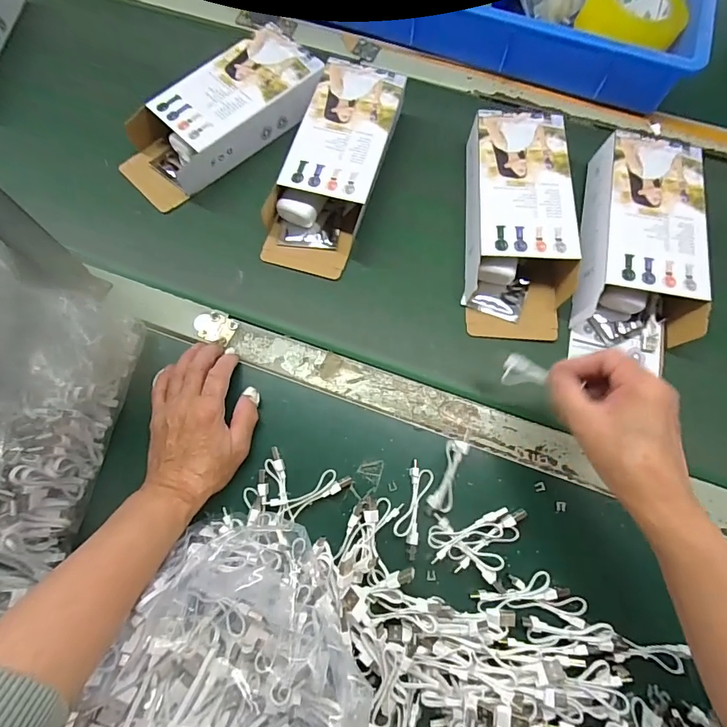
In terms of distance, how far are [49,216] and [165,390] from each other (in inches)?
11.45

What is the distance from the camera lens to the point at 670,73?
477 millimetres

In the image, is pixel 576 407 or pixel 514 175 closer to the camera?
pixel 576 407

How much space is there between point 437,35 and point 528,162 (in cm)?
23.2

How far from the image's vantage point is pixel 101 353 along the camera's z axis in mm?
359

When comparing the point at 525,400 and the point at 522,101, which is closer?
the point at 525,400

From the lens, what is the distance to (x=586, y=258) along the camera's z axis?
1.457 feet

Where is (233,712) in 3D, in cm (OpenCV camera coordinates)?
(-8.8, 23.8, 28.8)

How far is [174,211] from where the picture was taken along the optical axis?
493mm

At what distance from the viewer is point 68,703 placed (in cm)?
23.1

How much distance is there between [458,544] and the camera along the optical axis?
1.182 feet

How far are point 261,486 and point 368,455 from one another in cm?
10.0

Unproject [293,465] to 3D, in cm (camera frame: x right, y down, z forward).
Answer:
(-6.4, 9.4, 39.0)

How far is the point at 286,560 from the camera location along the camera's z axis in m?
0.35

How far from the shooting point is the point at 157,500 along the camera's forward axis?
334 millimetres

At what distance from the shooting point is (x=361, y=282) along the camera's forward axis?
464 mm

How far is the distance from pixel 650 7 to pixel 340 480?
2.342 feet

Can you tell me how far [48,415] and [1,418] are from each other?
0.091 feet

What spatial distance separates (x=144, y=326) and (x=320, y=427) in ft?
0.65

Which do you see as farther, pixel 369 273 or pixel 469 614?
pixel 369 273

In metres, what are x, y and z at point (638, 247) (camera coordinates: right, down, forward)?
(0.272, -0.115, 0.419)

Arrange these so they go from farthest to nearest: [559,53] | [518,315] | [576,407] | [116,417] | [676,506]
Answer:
[559,53] → [518,315] → [116,417] → [576,407] → [676,506]

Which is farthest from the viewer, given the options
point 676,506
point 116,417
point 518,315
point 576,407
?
point 518,315
